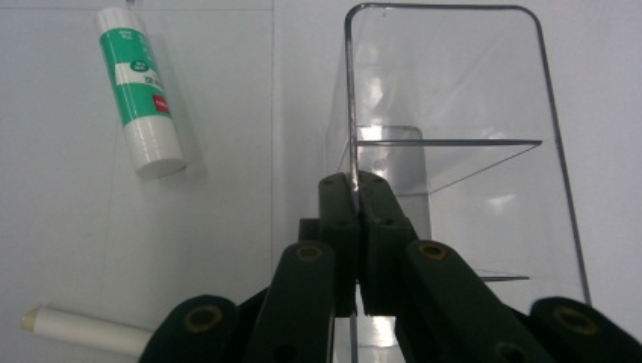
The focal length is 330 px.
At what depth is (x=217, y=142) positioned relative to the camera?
0.635ft

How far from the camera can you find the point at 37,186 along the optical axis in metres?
0.184

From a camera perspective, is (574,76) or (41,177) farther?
(574,76)

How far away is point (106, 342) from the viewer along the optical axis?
16.1 centimetres

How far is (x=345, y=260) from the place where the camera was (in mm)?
78

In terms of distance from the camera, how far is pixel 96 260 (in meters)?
0.177

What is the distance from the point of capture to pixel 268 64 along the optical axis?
0.205 meters

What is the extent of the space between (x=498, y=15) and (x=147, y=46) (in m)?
0.181

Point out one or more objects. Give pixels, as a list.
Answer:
- clear divided organizer [456,114]

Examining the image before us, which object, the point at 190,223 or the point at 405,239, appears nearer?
the point at 405,239

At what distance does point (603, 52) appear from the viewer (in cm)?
21.6

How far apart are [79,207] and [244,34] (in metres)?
0.142

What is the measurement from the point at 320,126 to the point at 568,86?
163mm

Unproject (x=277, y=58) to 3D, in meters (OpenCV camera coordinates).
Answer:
(-0.027, -0.077, 0.206)

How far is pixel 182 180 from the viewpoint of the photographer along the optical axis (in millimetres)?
188

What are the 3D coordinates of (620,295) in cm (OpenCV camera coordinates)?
(16.9, 6.5, 18.5)

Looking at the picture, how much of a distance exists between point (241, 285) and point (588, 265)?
0.647 feet
